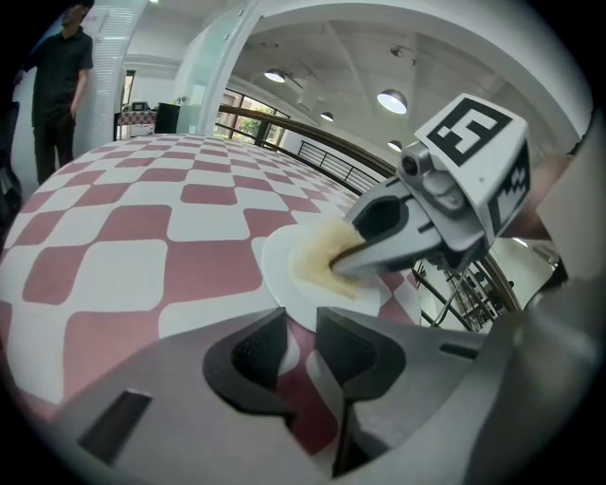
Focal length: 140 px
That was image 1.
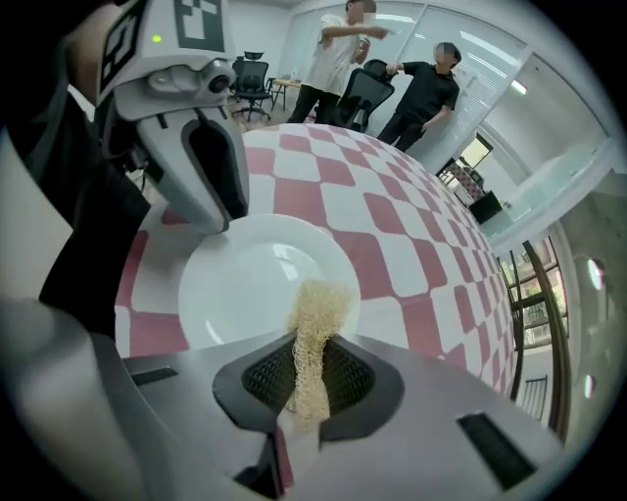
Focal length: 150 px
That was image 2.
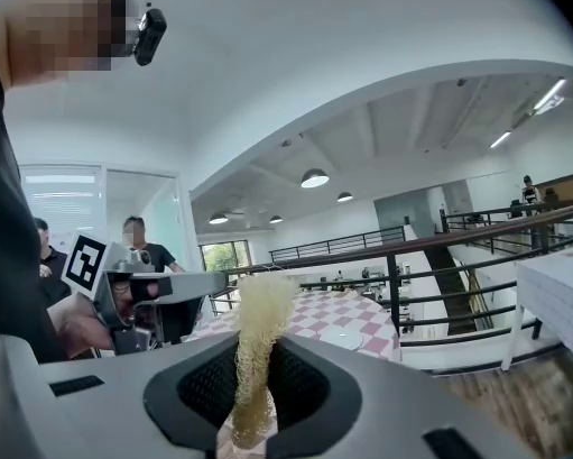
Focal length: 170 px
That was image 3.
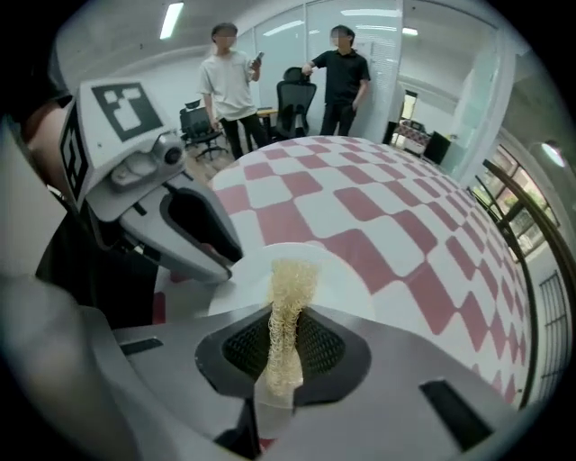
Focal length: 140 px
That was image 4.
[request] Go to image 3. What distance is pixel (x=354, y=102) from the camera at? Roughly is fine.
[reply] Roughly 1094 mm
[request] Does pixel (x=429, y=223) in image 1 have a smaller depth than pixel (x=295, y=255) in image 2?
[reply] Yep
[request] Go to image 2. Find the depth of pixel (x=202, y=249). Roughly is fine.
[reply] Roughly 110 mm
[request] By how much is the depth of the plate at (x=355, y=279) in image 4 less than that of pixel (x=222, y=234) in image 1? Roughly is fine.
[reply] 22 mm
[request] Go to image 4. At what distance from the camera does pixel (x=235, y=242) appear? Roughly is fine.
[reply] Roughly 137 mm
